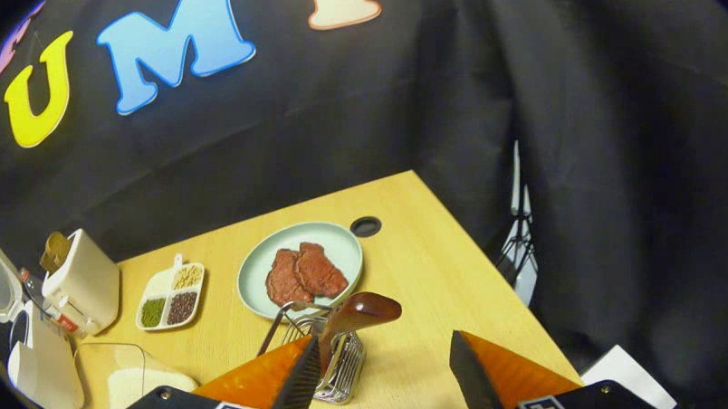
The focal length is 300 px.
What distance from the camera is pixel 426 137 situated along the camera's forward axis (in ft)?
2.25

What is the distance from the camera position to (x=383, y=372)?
27.0 centimetres

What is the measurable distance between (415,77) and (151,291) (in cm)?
76.0

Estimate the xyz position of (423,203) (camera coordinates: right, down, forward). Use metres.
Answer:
(0.112, -0.003, 0.545)

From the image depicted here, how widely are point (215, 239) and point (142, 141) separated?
32.0 centimetres

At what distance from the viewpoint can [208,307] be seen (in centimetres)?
40.0

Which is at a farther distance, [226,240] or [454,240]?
[226,240]

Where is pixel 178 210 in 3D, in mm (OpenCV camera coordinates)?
(-457, 10, 612)

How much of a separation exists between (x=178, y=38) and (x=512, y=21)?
70.4cm

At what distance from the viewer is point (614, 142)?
0.38 metres

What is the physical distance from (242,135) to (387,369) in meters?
0.57

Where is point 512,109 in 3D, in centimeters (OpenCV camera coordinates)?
(33.2, -25.2, 56.9)

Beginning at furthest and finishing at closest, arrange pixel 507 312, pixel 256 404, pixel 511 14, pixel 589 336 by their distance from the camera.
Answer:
pixel 589 336 → pixel 511 14 → pixel 507 312 → pixel 256 404

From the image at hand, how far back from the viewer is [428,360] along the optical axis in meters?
0.27

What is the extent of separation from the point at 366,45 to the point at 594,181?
0.57 meters

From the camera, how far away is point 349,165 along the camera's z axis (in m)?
0.69

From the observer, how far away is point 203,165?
587 millimetres

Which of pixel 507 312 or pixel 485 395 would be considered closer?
pixel 485 395

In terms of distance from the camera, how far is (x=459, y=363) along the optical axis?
117mm

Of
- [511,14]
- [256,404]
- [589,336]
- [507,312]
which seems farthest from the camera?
[589,336]

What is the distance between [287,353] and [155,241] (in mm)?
723

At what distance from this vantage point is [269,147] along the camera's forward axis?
614 mm

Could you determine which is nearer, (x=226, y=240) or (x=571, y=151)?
(x=571, y=151)
